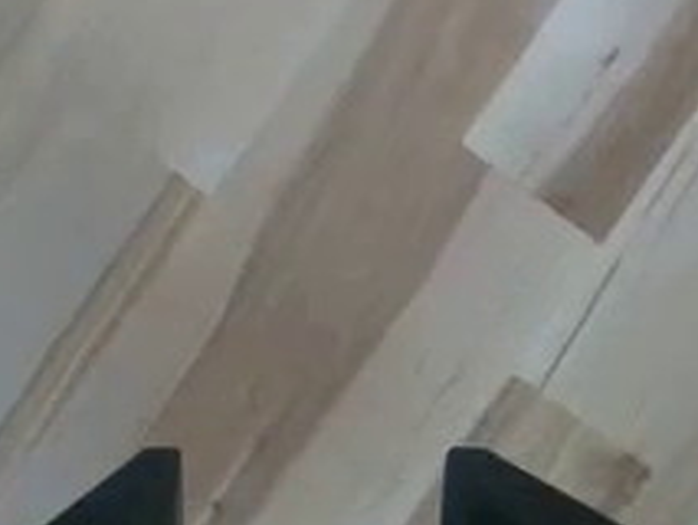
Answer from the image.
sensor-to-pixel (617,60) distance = 28.5 cm.
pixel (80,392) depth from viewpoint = 26.8 cm.
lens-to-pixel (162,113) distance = 27.4 cm.
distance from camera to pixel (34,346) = 26.8 cm.
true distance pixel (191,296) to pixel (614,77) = 12.3 cm.
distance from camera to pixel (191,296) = 27.2 cm.
